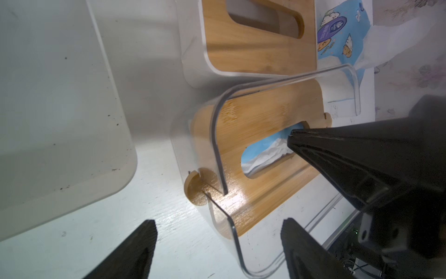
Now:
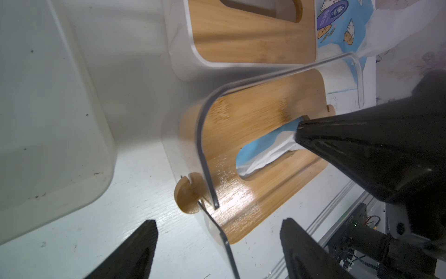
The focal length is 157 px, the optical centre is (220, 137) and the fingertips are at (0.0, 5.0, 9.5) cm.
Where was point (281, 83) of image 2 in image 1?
[283, 90]
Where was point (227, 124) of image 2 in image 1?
[235, 124]
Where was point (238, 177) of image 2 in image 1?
[242, 174]
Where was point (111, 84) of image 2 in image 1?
[130, 87]
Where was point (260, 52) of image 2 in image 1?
[265, 64]
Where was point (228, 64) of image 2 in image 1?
[235, 73]
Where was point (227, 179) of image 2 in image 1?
[233, 175]
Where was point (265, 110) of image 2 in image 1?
[268, 113]
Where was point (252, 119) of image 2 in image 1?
[256, 121]
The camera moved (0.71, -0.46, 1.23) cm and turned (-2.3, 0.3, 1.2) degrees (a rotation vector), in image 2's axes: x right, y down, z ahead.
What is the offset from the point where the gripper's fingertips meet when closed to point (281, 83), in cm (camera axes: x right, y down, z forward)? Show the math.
Same point in image 1: (283, 90)
Lens distortion: small
Corrected for the turn = (283, 90) rotated by (2.3, -0.3, -1.2) degrees = (282, 82)
Parallax in x = 282 - 281 = 1 px, too small to triangulate
Estimated depth ≈ 12.8 cm
Right of the camera ≈ 5.0 cm
Down from the camera ≈ -4.1 cm
Offset = (right, down, depth) - fingertips = (5.0, -4.1, 12.8) - (0.0, 5.0, 9.5) = (5.0, -9.1, 3.3) cm
If I closed now, would that point be between the fingertips? no
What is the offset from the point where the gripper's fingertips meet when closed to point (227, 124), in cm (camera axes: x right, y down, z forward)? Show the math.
Same point in image 1: (235, 124)
Lens distortion: small
Corrected for the turn = (235, 124) rotated by (2.3, -0.3, -1.2) degrees = (234, 117)
Parallax in x = 234 - 227 = 7 px, too small to triangulate
Estimated depth ≈ 10.6 cm
Right of the camera = (x - centre x) · depth / focal length = (227 - 220) · 10.6 / 157 = 0.5 cm
Down from the camera = (y - centre y) · depth / focal length = (124 - 137) · 10.6 / 157 = -0.9 cm
Offset = (right, down, depth) - fingertips = (0.5, -0.9, 10.6) - (0.0, 5.0, 9.5) = (0.5, -5.9, 1.1) cm
If I closed now, would that point be between the fingertips? no
